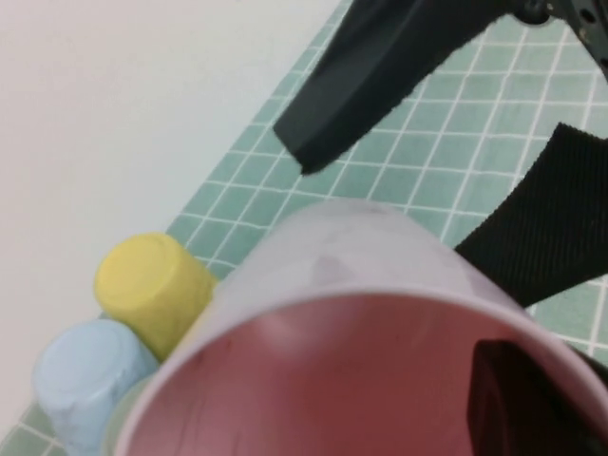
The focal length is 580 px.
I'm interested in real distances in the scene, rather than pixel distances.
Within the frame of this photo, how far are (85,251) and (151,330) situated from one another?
7.99 inches

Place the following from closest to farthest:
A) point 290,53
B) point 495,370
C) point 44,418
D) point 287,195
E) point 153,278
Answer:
point 495,370 < point 153,278 < point 44,418 < point 287,195 < point 290,53

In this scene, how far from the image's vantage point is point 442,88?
593mm

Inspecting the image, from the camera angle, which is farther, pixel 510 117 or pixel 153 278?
pixel 510 117

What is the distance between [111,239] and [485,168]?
0.340 metres

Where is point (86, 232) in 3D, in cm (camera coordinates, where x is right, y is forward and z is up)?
(-19.1, 50.9, 0.1)

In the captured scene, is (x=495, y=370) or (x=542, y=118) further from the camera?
(x=542, y=118)

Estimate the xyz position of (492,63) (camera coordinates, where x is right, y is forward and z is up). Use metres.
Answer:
(0.191, 0.597, 0.175)

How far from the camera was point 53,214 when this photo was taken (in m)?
0.478

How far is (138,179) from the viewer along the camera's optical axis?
1.795 ft

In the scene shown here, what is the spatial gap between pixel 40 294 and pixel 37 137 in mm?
128

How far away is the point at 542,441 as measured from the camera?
76 millimetres

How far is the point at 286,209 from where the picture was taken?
21.32 inches

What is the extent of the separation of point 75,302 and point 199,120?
8.77 inches

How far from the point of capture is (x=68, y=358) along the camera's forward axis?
1.037 feet

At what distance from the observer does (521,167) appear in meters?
0.485

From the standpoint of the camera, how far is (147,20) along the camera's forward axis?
52.6cm

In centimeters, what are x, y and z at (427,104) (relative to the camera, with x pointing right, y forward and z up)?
(12.3, 58.3, 13.0)

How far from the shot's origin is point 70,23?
46.0 centimetres

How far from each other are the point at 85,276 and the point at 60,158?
108 millimetres

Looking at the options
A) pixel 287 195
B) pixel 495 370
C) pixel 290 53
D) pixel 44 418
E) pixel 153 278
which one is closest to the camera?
pixel 495 370

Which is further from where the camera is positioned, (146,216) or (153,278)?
(146,216)

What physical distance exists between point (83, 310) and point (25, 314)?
0.055 m
